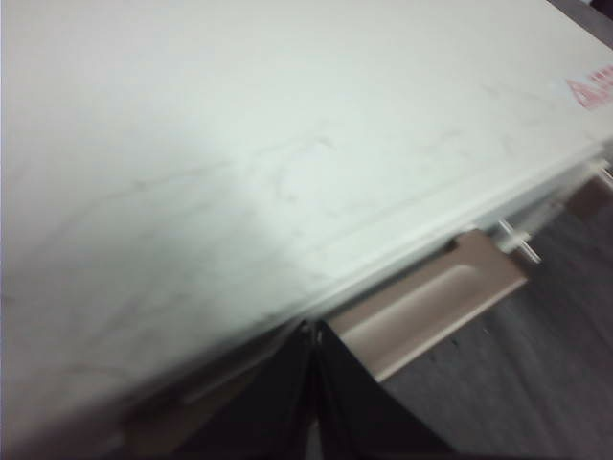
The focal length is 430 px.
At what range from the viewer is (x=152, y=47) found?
0.165m

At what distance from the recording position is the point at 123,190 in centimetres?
13.0

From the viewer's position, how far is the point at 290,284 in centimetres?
12.3

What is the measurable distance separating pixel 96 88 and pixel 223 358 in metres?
0.102

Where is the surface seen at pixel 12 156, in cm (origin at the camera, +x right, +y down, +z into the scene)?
(-8.9, -2.2, 13.0)

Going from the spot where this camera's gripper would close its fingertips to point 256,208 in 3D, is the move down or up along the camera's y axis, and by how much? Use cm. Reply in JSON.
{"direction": "up", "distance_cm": 3.4}

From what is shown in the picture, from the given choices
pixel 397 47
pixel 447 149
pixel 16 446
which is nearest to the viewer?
pixel 16 446

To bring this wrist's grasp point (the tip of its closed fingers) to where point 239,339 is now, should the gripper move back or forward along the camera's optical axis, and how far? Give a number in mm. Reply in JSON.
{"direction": "back", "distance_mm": 17}

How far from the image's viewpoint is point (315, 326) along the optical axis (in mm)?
115

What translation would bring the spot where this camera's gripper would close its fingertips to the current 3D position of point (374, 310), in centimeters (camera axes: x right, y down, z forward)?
(1.9, -0.2, 0.3)

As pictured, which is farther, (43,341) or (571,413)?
(571,413)

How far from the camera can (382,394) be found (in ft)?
0.266

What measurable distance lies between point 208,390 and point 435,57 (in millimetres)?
162

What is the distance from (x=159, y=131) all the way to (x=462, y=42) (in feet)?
0.469

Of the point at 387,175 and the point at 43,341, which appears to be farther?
the point at 387,175

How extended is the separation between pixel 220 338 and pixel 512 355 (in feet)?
1.002

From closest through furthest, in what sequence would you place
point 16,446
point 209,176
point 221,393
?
point 16,446 < point 221,393 < point 209,176

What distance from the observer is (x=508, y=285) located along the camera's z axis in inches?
5.84

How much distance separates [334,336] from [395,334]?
0.033 metres

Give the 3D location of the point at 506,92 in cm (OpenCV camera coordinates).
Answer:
(8.2, -5.9, 18.8)

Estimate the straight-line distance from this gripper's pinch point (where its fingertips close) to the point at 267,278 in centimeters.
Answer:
2.1

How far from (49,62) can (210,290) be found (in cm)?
10.5

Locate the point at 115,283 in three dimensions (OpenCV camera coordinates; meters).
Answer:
(-0.052, 0.014, 0.115)

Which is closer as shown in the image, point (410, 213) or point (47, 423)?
point (47, 423)

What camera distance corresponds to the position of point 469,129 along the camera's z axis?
0.171 m

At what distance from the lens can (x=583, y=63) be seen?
211 mm

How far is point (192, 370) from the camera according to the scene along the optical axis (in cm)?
11.1
